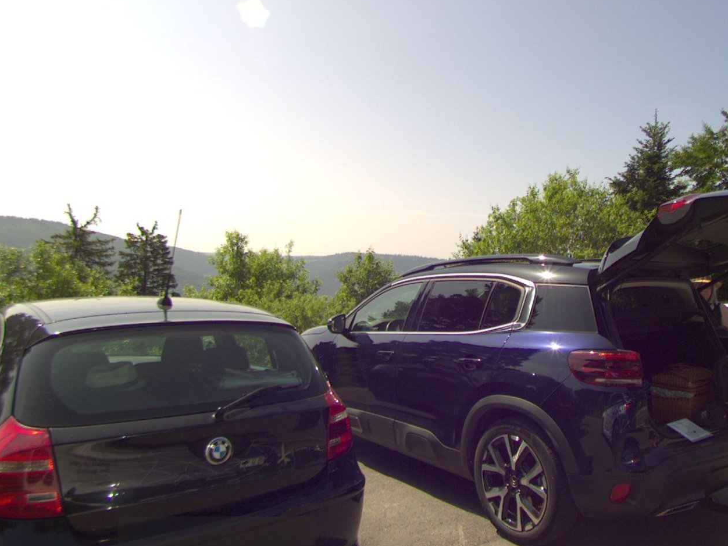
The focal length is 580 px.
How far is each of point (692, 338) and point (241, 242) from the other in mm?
15780

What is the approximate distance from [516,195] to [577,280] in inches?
835

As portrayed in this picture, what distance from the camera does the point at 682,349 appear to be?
389cm

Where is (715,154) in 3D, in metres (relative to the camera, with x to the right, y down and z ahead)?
(13.27, -4.28, 21.00)

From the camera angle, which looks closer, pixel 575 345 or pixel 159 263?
pixel 575 345

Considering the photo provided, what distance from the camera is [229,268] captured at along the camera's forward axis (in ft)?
60.3

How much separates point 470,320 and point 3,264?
683 inches

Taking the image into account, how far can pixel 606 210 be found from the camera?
21.4 meters

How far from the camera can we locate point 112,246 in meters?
60.8

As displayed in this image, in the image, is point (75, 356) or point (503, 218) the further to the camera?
point (503, 218)

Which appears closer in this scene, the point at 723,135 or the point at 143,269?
the point at 723,135

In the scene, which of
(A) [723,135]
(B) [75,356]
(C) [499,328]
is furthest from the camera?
(A) [723,135]

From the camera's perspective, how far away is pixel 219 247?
65.7ft

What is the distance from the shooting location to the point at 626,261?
3.21m

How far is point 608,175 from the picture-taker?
23.8 metres

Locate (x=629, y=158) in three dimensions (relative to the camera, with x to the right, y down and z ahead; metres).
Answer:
(10.35, -4.27, 21.86)

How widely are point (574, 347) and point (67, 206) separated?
198ft

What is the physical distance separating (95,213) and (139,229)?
423cm

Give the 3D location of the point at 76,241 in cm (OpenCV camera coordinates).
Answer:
(-2753, -294, 5755)

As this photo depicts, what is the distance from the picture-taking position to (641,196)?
865 inches

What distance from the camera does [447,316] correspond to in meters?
4.25

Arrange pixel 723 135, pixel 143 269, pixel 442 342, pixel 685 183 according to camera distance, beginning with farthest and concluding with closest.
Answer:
pixel 143 269
pixel 685 183
pixel 723 135
pixel 442 342

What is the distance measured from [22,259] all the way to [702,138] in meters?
23.0
